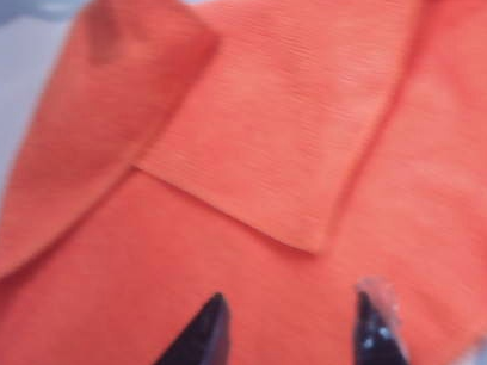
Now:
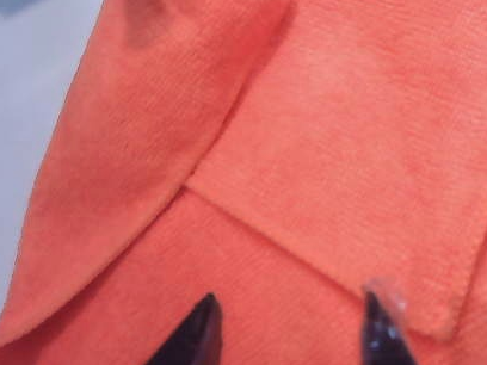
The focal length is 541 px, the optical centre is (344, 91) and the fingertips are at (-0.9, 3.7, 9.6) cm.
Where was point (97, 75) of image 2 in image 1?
[67, 82]
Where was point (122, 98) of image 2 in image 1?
[88, 99]
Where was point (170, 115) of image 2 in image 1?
[125, 112]
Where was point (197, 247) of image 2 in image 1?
[145, 209]
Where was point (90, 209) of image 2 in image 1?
[58, 183]
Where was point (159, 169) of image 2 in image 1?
[115, 153]
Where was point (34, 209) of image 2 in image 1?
[11, 183]
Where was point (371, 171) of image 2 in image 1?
[273, 152]
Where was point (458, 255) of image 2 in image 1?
[329, 201]
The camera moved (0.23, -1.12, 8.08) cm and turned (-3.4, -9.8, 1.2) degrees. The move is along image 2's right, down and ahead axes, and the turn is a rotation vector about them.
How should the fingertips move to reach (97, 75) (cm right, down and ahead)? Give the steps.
In image 1: (67, 82)
Lens distortion: small
With the camera's turn undone = (67, 82) rotated by (3.4, 9.8, -1.2) degrees = (174, 56)
Disparity in x = 174 - 97 = 77 px
Pixels from centre = 174 - 344 = -170 px
Depth = (focal length * move right - pixels from centre * move ahead) / disparity = (541 * 0.23 - (-170) * 8.08) / 77 = (124.43 - (-1373.6)) / 77 = 1498.03 / 77 = 19.5 cm
Right of the camera = (x - centre x) * depth / focal length = (97 - 344) * 19.5 / 541 = -8.9 cm
Down from the camera = (y - centre y) * depth / focal length = (75 - 91) * 19.5 / 541 = -0.6 cm
From the fingertips = (right, down, depth) - fingertips = (-8.9, -0.6, 19.5) - (-0.9, 3.7, 9.6) = (-8.0, -4.3, 9.9) cm
Between the fingers? no
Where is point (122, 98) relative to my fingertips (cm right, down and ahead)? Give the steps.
In image 1: (88, 99)
Lens distortion: small
With the camera's turn undone = (88, 99) rotated by (3.4, 9.8, -1.2) degrees = (194, 71)
Disparity in x = 194 - 122 = 72 px
Pixels from centre = 194 - 344 = -150 px
Depth = (focal length * move right - pixels from centre * move ahead) / disparity = (541 * 0.23 - (-150) * 8.08) / 72 = (124.43 - (-1212)) / 72 = 1336.43 / 72 = 18.6 cm
Right of the camera = (x - centre x) * depth / focal length = (122 - 344) * 18.6 / 541 = -7.6 cm
Down from the camera = (y - centre y) * depth / focal length = (98 - 91) * 18.6 / 541 = 0.2 cm
From the fingertips = (right, down, depth) - fingertips = (-7.6, 0.2, 18.6) - (-0.9, 3.7, 9.6) = (-6.7, -3.5, 9.0) cm
Between the fingers? no
